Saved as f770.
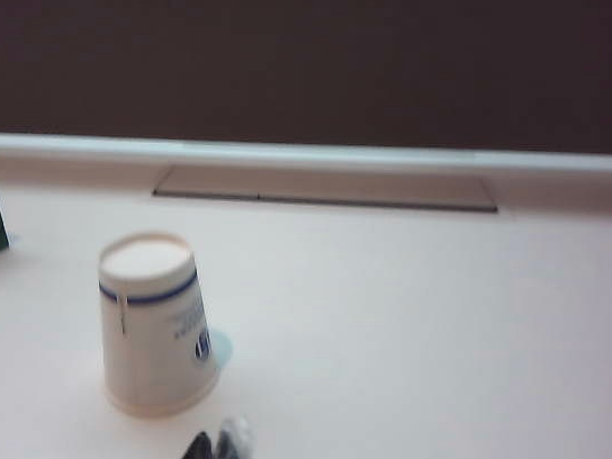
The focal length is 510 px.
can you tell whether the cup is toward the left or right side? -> left
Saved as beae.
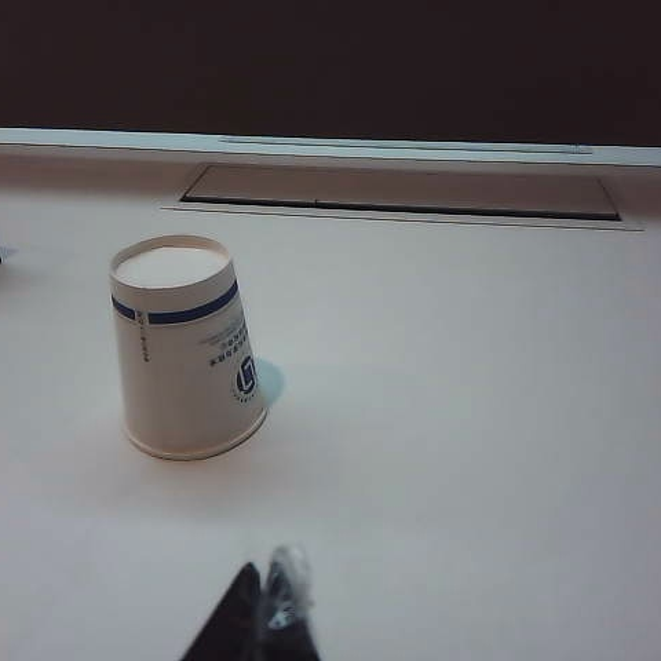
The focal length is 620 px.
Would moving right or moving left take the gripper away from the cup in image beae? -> right
